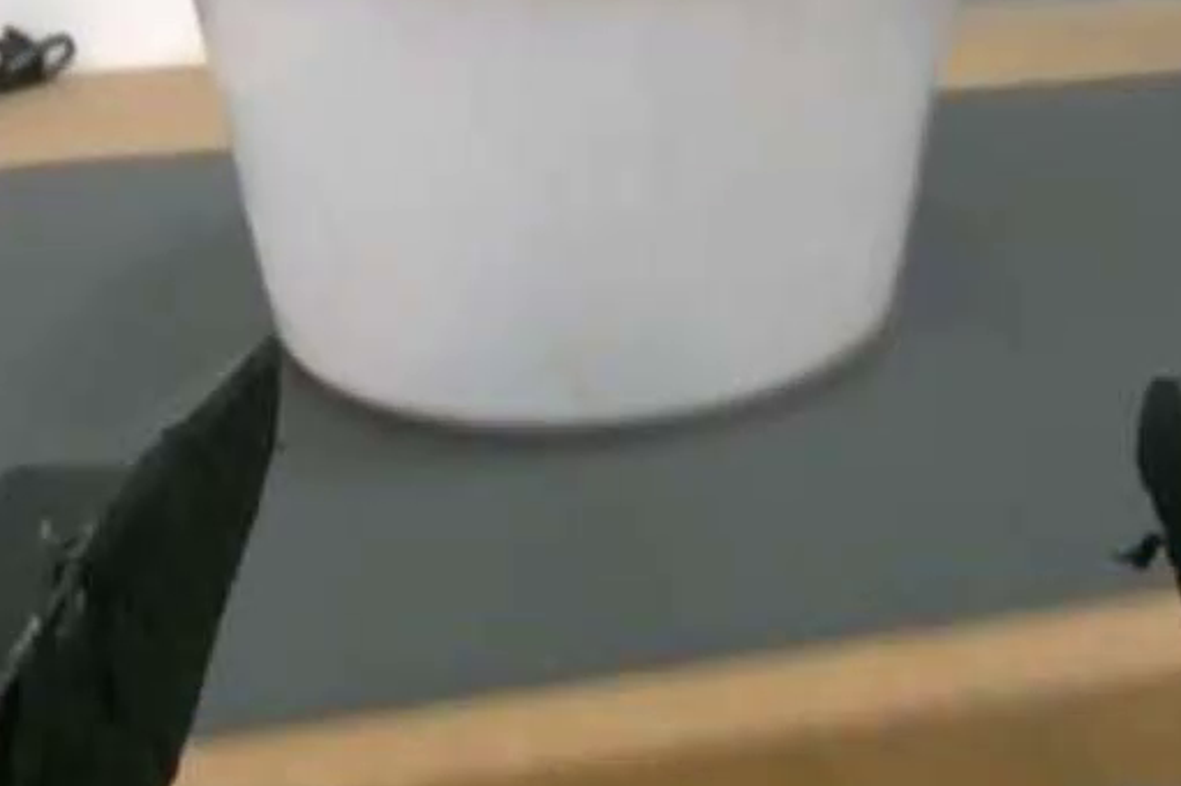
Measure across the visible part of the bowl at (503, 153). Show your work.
Real size ≈ 17.8 cm
Endpoints: (239, 172), (928, 125)
Apparent size = √((928 - 239)² + (172 - 125)²) = 691 px
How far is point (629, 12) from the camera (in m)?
0.231
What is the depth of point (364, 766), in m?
0.188
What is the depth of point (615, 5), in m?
0.230
